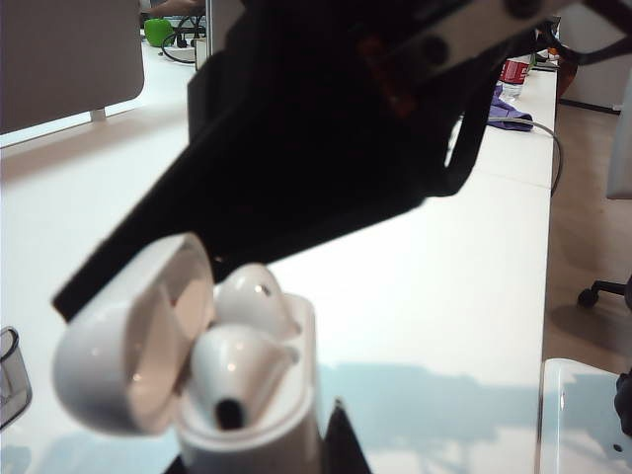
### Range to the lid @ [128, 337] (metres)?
It's about 0.06 m away.

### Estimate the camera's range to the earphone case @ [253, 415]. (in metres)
The camera is 0.06 m from the earphone case @ [253, 415].

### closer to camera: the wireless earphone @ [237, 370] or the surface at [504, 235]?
That's the wireless earphone @ [237, 370].

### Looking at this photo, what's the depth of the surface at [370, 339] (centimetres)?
The camera is 37 cm from the surface at [370, 339].

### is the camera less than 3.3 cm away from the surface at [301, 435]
No.

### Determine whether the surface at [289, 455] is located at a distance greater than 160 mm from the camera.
No.

